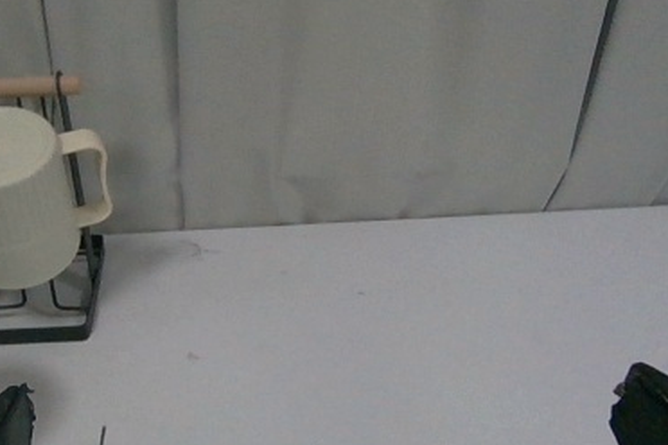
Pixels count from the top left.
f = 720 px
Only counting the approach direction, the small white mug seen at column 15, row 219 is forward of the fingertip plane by 31cm.
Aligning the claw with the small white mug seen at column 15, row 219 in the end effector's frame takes 15cm to the left and 15cm down.
